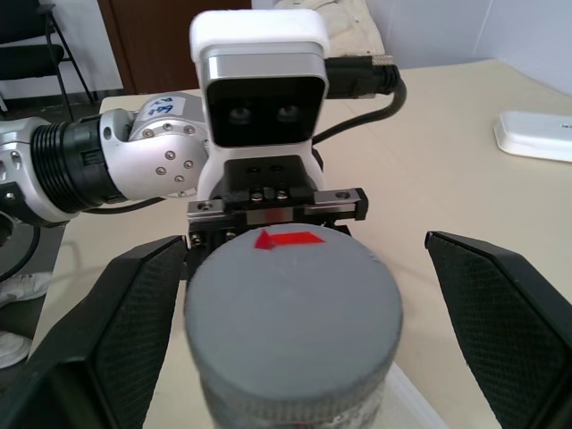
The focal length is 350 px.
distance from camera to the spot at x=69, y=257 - 34.8 centimetres.
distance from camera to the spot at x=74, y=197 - 21.9 centimetres.
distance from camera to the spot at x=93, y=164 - 21.0 centimetres.
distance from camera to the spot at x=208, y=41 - 11.0 centimetres.
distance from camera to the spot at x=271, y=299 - 7.3 centimetres.
